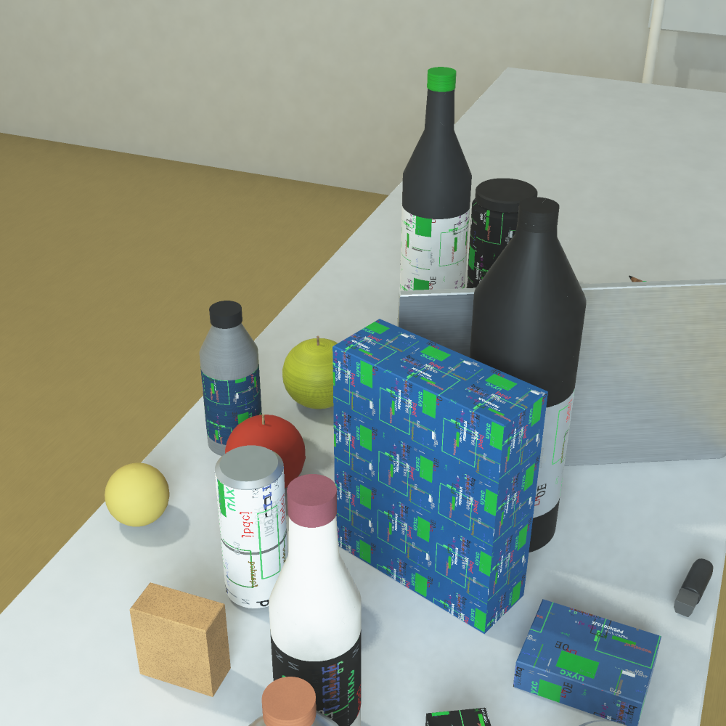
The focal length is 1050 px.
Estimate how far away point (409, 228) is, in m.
1.166
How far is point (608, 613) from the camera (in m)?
0.859
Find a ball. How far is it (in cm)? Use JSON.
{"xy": [136, 494], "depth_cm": 91.2}
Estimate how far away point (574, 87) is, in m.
1.997
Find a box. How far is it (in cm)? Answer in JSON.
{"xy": [181, 639], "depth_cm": 76.2}
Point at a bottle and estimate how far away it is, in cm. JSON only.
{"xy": [228, 374], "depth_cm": 97.9}
